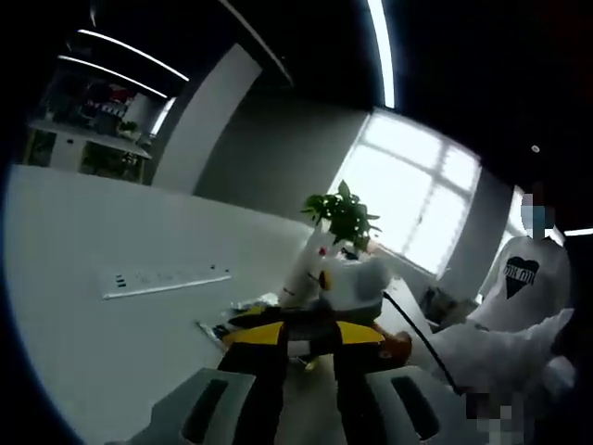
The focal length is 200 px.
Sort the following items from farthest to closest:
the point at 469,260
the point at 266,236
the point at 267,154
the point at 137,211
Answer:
the point at 267,154 > the point at 469,260 > the point at 266,236 > the point at 137,211

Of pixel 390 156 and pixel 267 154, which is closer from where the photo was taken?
pixel 390 156

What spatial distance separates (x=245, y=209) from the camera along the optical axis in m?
1.05

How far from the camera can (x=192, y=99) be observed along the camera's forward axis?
1.65 meters

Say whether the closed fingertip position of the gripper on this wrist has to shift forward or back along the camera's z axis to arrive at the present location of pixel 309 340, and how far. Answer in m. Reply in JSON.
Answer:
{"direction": "forward", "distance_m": 0.072}

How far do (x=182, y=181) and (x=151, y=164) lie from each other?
525mm

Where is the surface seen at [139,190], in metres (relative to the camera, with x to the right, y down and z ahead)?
(-0.517, -0.136, 0.442)

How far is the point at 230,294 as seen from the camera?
28.1cm

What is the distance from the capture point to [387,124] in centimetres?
222.7

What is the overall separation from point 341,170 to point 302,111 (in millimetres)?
1108

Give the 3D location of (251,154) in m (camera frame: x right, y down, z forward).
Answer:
(-0.787, -1.180, 2.683)

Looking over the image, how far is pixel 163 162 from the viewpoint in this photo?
1800 millimetres

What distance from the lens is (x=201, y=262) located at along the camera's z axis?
318 mm

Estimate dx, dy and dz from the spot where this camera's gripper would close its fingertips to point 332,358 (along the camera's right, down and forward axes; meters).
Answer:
(0.042, 0.128, 0.115)

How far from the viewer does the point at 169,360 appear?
0.12 m

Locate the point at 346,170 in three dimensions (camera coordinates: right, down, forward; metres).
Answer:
(0.533, -0.815, 2.390)

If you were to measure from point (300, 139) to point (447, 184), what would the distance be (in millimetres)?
2091

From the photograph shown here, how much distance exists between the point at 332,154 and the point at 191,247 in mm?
2347

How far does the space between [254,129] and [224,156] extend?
2.093ft

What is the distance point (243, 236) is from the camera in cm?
59.0

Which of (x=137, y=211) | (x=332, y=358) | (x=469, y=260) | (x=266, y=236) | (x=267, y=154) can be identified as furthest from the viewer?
(x=267, y=154)

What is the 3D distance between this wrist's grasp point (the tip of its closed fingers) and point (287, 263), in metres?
0.44

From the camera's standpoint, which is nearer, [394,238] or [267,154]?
[394,238]

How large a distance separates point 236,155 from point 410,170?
2.50 m

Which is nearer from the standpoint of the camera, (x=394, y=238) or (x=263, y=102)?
(x=394, y=238)

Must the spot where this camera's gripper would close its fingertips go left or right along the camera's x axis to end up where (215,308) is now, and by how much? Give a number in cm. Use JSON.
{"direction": "left", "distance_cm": 11.7}

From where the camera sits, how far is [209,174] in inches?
111.68
